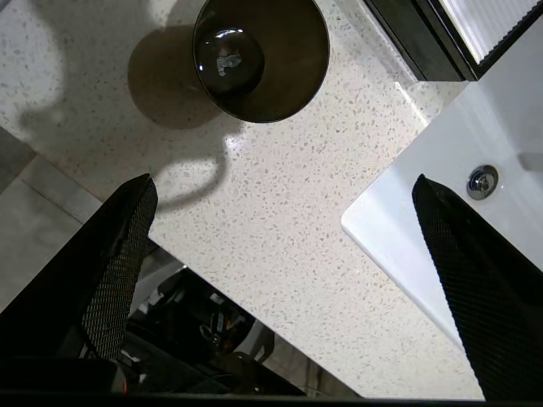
Q: What's the 3D distance pixel (94, 51) to pixel (442, 314)? Round it. Say it as you would aloud.
A: nineteen inches
Q: Estimate the camera's range to pixel (442, 314). Round it. Say it as you would aloud.
A: nineteen inches
Q: What is the direct line distance between pixel (370, 282) and pixel (183, 180)? Round it. Say it as you would aloud.
A: nine inches
Q: Work out how far pixel (370, 282) is from the camera's viewpoint. Round it. Say it as you would aloud.
A: sixteen inches
Q: Quick one: depth of pixel (94, 51)? Round it. Say it as you would aloud.
A: eleven inches
